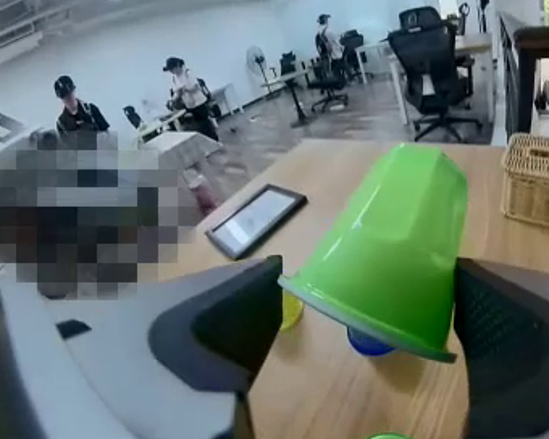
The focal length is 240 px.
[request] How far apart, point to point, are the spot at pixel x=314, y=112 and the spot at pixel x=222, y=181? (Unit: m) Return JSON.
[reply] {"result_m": 1.98}
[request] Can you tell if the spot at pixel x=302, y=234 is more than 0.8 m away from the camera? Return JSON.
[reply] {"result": false}
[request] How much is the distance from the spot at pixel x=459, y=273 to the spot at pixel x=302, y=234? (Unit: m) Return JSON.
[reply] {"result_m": 0.43}
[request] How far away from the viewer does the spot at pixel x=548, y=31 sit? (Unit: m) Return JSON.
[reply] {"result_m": 0.19}
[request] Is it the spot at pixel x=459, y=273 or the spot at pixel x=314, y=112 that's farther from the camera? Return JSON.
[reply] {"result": "spot at pixel x=314, y=112"}
